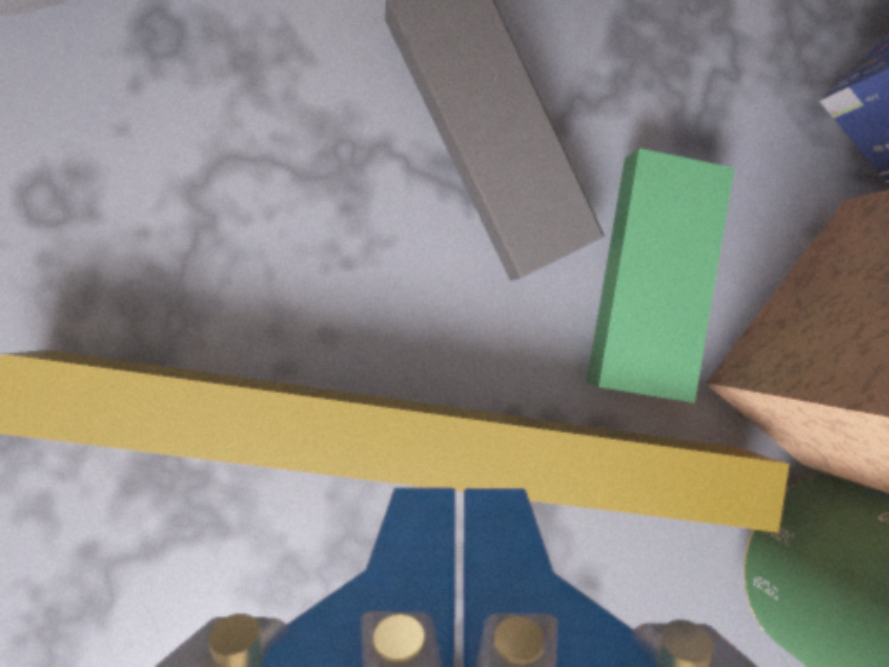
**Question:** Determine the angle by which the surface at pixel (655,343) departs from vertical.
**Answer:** 90°

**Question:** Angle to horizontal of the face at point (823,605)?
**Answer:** 90°

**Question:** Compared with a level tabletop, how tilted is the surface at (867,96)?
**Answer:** 90°

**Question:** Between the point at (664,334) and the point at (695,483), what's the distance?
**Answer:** 3.9cm

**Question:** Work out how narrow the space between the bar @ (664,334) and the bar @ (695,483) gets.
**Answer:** 1.1cm

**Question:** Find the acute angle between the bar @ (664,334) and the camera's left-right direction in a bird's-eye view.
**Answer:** 80°

